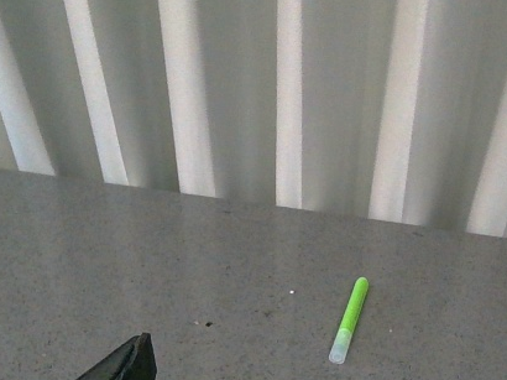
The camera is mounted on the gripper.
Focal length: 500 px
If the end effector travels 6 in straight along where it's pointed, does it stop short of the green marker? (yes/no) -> yes
